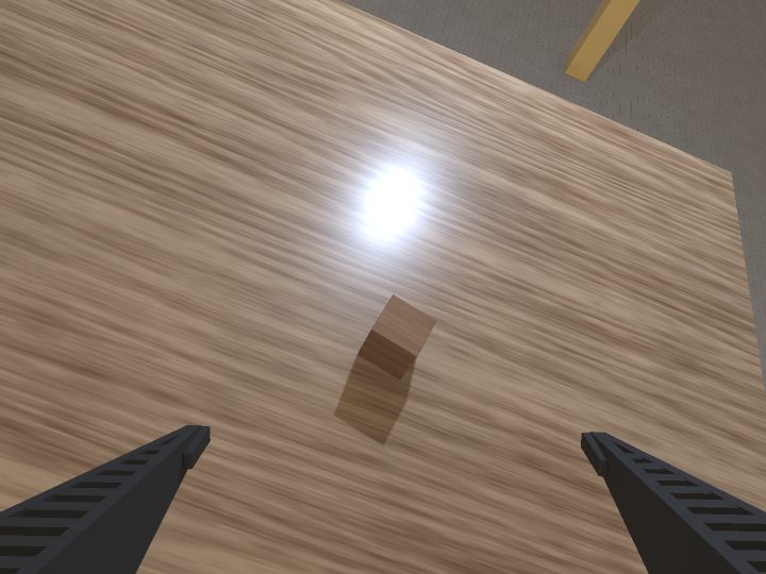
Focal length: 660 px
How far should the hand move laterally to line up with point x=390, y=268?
0.4 centimeters left
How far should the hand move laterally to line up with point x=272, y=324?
7.4 centimeters left
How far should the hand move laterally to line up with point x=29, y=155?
22.8 centimeters left
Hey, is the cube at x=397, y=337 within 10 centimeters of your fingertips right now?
No
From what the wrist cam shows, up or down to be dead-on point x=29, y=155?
Up
